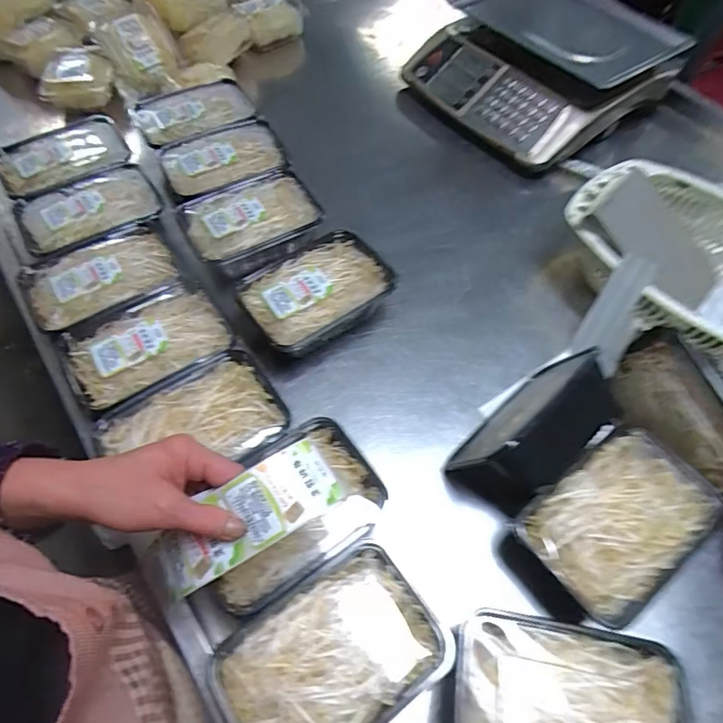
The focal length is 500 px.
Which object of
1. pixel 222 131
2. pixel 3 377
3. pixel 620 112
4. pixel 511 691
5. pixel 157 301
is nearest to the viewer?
pixel 511 691

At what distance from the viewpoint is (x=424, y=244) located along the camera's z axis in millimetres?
732

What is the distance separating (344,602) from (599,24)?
99.7 centimetres

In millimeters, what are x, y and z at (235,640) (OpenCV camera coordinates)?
(-106, 231, 409)

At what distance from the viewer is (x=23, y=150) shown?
68.6cm

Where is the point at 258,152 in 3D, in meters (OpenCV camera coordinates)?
(-0.152, -0.305, 0.718)

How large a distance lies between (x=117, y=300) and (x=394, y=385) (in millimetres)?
346

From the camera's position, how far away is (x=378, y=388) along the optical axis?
0.609 m

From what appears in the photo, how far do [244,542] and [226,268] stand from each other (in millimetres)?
386

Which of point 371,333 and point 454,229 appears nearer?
point 371,333

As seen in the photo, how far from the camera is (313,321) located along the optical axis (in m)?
0.576

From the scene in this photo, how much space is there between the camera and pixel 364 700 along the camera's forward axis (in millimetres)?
394

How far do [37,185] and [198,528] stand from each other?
0.597 m

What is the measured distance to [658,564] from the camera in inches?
18.10

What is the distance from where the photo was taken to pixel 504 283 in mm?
687

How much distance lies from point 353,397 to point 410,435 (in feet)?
0.267

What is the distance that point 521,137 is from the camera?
78.6 cm

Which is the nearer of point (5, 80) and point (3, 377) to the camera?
point (5, 80)

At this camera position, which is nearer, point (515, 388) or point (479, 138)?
point (515, 388)

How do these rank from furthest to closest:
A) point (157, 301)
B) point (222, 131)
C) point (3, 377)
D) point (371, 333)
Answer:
point (3, 377)
point (222, 131)
point (371, 333)
point (157, 301)

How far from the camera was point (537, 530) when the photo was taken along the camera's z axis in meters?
0.476

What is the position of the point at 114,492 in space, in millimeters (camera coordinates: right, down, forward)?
(-163, 86, 319)

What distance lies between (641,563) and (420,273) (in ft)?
1.396
